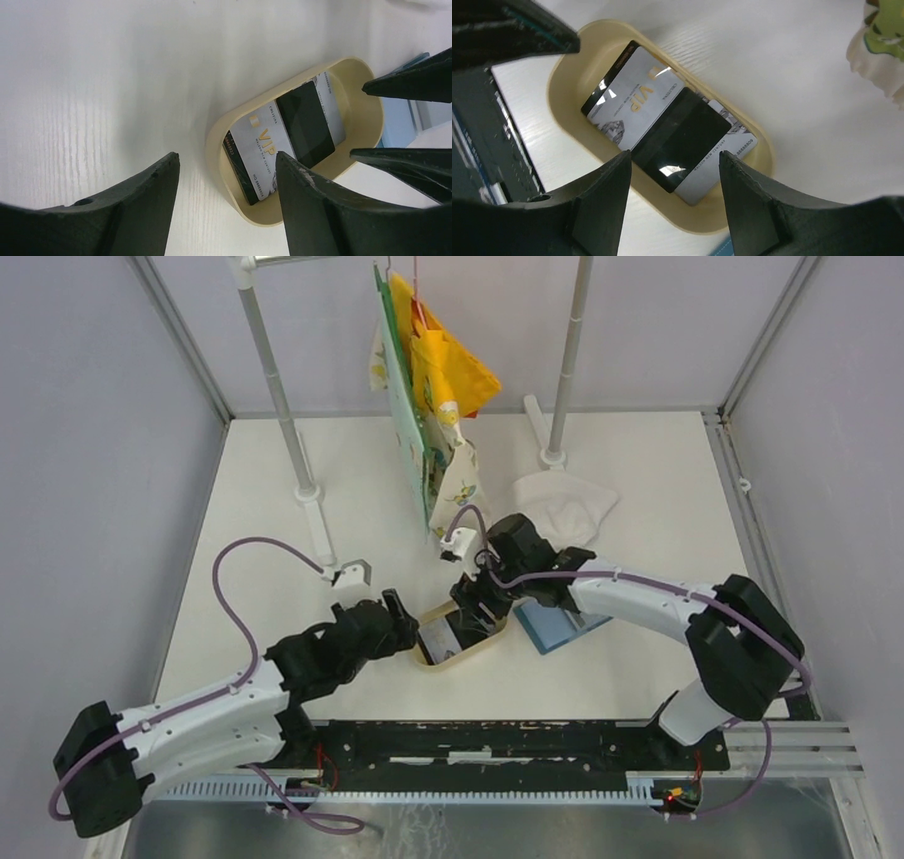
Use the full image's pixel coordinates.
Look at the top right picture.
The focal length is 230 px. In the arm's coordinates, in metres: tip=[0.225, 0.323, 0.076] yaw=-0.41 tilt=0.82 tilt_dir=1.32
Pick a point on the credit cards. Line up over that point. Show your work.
Credit cards: pixel (687, 133)
Going straight down, the gripper lands at: (685, 142)
Error right in the image ≈ 0.002 m
Error up in the image ≈ 0.008 m
Image right, in the arm's axes = (cos(yaw), sin(yaw)) = (cos(-0.41), sin(-0.41)) = (0.917, -0.399)
Image up, in the arm's axes = (-sin(yaw), cos(yaw)) = (0.399, 0.917)
Move = error right × image right + error up × image up = 0.002 × (0.917, -0.399) + 0.008 × (0.399, 0.917) = (0.005, 0.007) m
Goal = tip + move = (0.225, 0.323) + (0.005, 0.007) = (0.230, 0.330) m
Length of the move = √(0.005² + 0.007²) = 0.009 m
Lined up before the move (within 0.02 m)? 0.009 < 0.02, so yes
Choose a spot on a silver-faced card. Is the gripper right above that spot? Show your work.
Silver-faced card: pixel (634, 101)
Going straight down, the gripper lands at: (685, 142)
Error right in the image ≈ -0.046 m
Error up in the image ≈ 0.037 m
Image right, in the arm's axes = (cos(yaw), sin(yaw)) = (cos(-0.41), sin(-0.41)) = (0.917, -0.399)
Image up, in the arm's axes = (-sin(yaw), cos(yaw)) = (0.399, 0.917)
Move = error right × image right + error up × image up = -0.046 × (0.917, -0.399) + 0.037 × (0.399, 0.917) = (-0.027, 0.052) m
Goal = tip + move = (0.225, 0.323) + (-0.027, 0.052) = (0.198, 0.375) m
Length of the move = √((-0.027)² + 0.052²) = 0.059 m
Lined up (within 0.02 m)? 0.059 ≥ 0.02, so no
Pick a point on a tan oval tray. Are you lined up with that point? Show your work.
Tan oval tray: pixel (691, 224)
Going straight down, the gripper lands at: (685, 142)
Error right in the image ≈ 0.009 m
Error up in the image ≈ -0.063 m
Image right, in the arm's axes = (cos(yaw), sin(yaw)) = (cos(-0.41), sin(-0.41)) = (0.917, -0.399)
Image up, in the arm's axes = (-sin(yaw), cos(yaw)) = (0.399, 0.917)
Move = error right × image right + error up × image up = 0.009 × (0.917, -0.399) + (-0.063) × (0.399, 0.917) = (-0.017, -0.061) m
Goal = tip + move = (0.225, 0.323) + (-0.017, -0.061) = (0.208, 0.262) m
Length of the move = √((-0.017)² + (-0.061)²) = 0.063 m
Lined up (within 0.02 m)? 0.063 ≥ 0.02, so no
